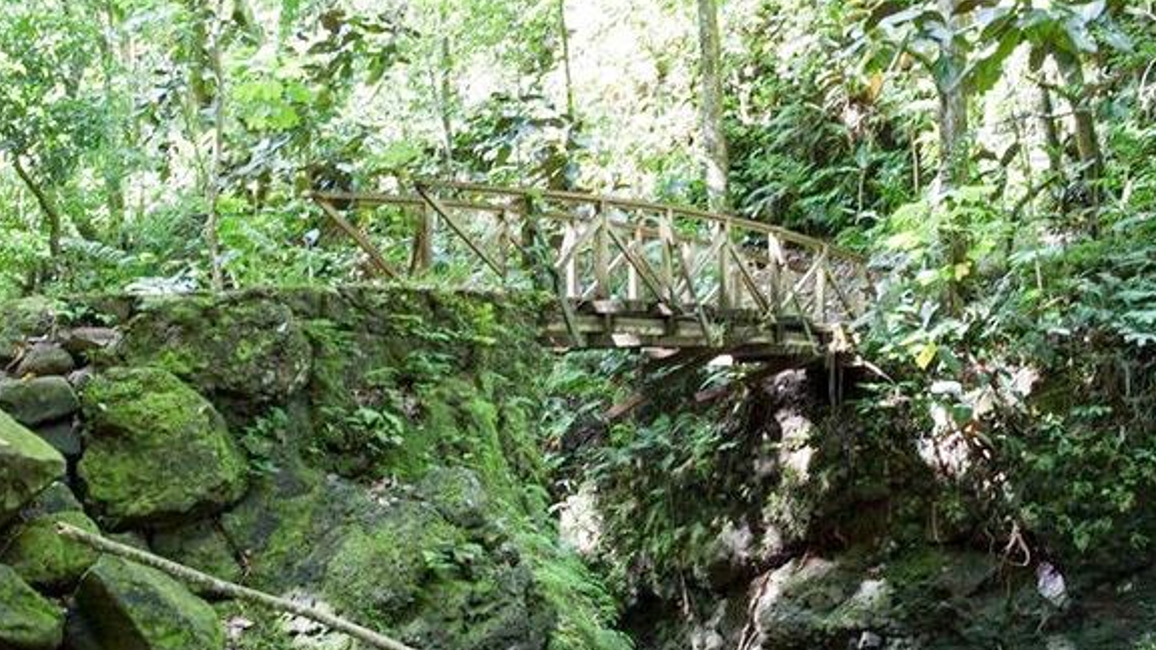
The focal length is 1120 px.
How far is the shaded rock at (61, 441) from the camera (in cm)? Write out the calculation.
Endpoints: (34, 430), (80, 430)
Actual size ≈ 18.4 cm
Size in the image = 80 − 34 = 46 px
Distance = focal length × actual size / size in the image = 1120 × 18.4 / 46 = 448.0 cm
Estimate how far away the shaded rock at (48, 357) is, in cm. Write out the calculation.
Endpoints: (15, 364), (75, 362)
Actual size ≈ 25.4 cm
Size in the image = √((75 − 15)² + (364 − 362)²) = 60 px
Distance = focal length × actual size / size in the image = 1120 × 25.4 / 60 = 474.1 cm
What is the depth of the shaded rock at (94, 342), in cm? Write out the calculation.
Endpoints: (60, 339), (122, 339)
Actual size ≈ 27.0 cm
Size in the image = 122 − 60 = 62 px
Distance = focal length × actual size / size in the image = 1120 × 27.0 / 62 = 487.7 cm
